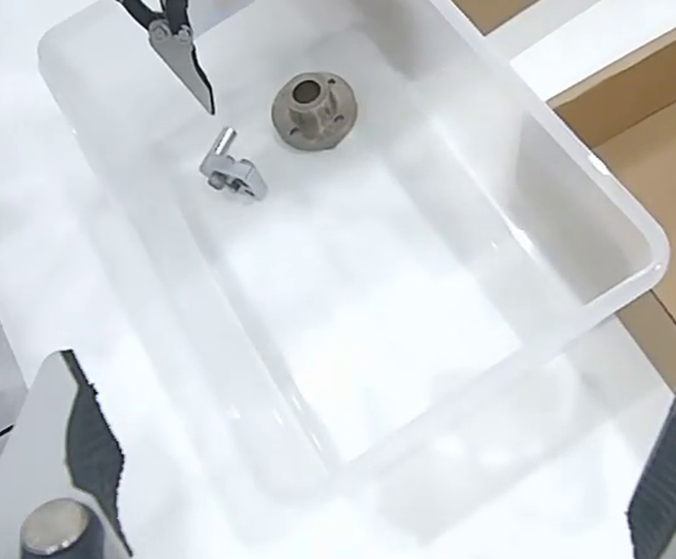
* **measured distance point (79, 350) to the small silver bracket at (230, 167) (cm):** 14.2
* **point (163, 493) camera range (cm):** 35.5
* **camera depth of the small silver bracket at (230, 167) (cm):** 39.6
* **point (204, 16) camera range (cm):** 39.8
